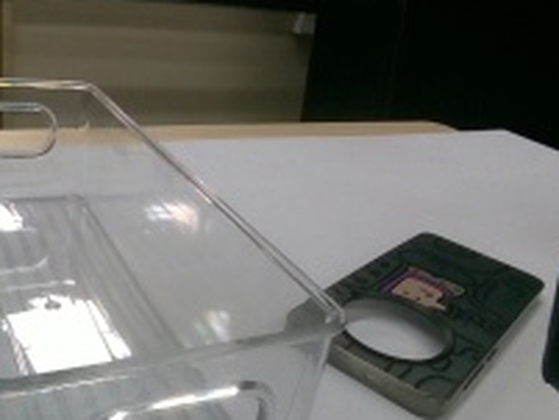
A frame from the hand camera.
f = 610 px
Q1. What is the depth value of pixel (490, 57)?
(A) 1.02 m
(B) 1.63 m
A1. (B)

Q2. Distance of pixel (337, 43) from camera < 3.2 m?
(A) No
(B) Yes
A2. (B)

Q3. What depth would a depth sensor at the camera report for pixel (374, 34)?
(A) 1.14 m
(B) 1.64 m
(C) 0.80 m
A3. (B)

